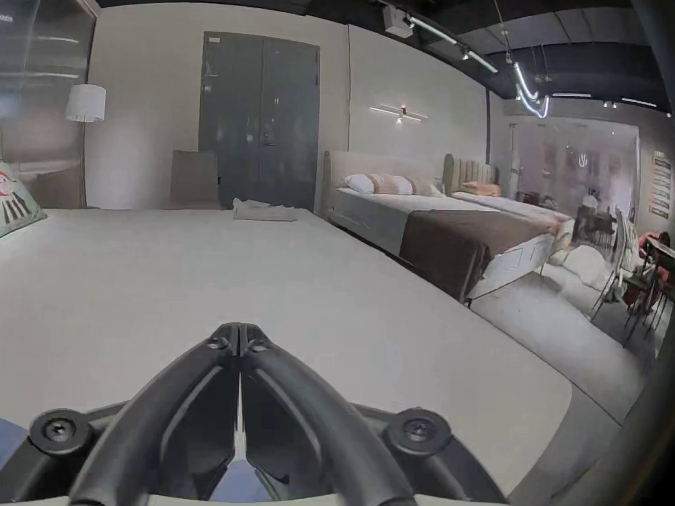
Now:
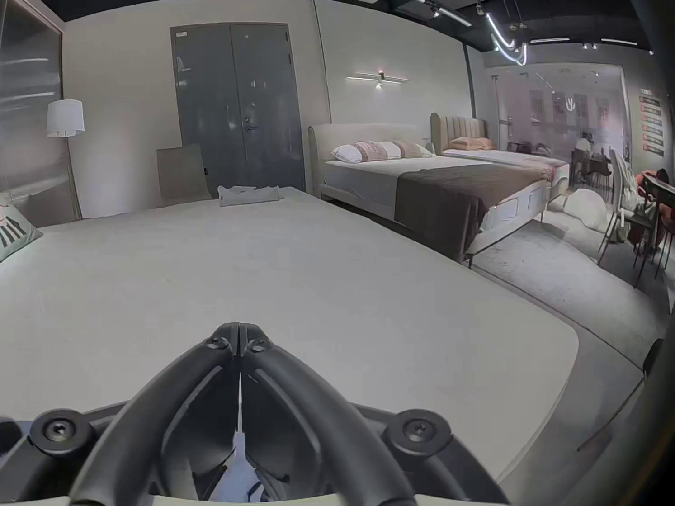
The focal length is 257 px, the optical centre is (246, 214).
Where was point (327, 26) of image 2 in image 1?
[357, 54]
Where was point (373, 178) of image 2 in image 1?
[383, 211]
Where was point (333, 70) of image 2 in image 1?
[357, 98]
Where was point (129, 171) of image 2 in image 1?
[141, 167]
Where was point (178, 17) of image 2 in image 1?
[214, 23]
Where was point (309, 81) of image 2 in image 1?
[332, 106]
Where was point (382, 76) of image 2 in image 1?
[404, 111]
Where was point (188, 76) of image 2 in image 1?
[214, 82]
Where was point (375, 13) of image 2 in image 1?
[406, 48]
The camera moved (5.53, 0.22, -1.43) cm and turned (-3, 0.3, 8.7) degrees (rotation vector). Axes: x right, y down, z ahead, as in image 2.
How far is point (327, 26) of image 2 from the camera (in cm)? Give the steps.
In image 1: (357, 54)
Lens distortion: too large to triangulate
Depth by eye ≈ 271.3 cm
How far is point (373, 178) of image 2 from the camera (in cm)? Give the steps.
In image 1: (383, 211)
Lens distortion: too large to triangulate
Depth by eye ≈ 200.2 cm
